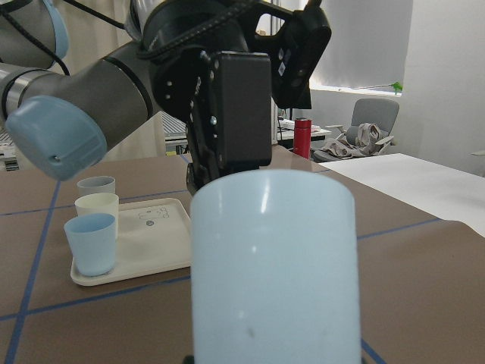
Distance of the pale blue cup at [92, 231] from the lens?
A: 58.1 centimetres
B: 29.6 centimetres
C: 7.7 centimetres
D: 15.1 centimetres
A
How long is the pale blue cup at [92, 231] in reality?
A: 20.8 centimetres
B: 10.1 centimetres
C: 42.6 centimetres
B
